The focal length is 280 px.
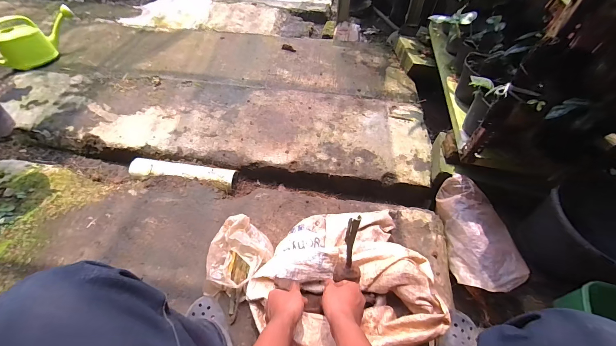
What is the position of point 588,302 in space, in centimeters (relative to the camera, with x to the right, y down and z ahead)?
(63.0, 29.2, 62.5)

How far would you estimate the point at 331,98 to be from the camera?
126.0 centimetres

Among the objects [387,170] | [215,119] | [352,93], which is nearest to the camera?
[387,170]

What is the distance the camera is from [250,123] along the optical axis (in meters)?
1.143

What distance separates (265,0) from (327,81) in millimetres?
1037

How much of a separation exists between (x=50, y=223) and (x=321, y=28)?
166.5 cm

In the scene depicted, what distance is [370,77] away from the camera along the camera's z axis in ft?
4.472

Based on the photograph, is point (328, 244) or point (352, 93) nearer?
point (328, 244)

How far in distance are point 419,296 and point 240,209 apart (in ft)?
1.905

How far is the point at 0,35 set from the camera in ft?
4.218

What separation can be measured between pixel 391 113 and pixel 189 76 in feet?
3.177

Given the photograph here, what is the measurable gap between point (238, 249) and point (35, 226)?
658 millimetres

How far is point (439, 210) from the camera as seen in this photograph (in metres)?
0.923

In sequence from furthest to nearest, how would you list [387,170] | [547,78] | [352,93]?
[352,93]
[387,170]
[547,78]

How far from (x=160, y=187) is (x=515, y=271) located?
1117 millimetres

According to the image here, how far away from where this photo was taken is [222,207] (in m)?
0.920

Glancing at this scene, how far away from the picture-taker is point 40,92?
1.249 meters

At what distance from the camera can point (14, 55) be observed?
1.339 meters

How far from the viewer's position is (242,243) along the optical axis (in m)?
0.739

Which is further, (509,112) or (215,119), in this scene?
(215,119)

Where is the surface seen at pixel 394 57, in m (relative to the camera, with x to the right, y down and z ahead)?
(0.469, -0.626, 1.496)

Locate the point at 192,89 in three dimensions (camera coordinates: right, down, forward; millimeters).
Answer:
(-529, -384, 1275)

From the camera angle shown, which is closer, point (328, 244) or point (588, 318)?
point (588, 318)
